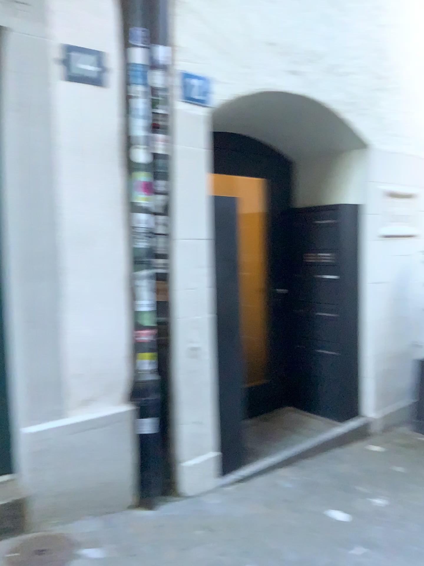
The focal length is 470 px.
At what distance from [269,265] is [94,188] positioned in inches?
77.0

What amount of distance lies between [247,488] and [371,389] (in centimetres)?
154

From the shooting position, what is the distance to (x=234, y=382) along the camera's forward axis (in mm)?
2834

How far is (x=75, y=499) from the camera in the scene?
226 centimetres

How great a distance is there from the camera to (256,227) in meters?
3.00

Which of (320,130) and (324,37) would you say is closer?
(324,37)

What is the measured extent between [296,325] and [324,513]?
5.06 ft

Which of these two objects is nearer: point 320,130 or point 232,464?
point 232,464

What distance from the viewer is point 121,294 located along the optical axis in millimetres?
2373

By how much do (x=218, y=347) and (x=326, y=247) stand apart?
1.62 m

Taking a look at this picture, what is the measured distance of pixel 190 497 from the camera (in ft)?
8.50

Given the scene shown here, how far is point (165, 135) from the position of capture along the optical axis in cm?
259

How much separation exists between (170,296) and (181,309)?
95 mm

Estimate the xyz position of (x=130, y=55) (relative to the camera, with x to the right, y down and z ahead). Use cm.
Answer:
(-41, -114, 242)

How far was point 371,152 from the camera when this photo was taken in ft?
12.2

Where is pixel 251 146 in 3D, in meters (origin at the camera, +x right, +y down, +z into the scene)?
(0.31, -1.00, 3.60)

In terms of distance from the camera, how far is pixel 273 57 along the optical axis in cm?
285

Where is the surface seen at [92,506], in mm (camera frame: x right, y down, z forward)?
(-575, 1114, 2289)

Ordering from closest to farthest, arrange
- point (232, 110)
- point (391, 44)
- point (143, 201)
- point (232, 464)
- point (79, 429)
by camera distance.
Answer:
point (79, 429)
point (143, 201)
point (232, 464)
point (232, 110)
point (391, 44)

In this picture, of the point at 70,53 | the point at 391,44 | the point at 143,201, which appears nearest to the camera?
the point at 70,53

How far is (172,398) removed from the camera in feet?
8.25

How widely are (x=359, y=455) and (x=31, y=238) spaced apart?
2653 mm

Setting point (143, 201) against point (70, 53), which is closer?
point (70, 53)
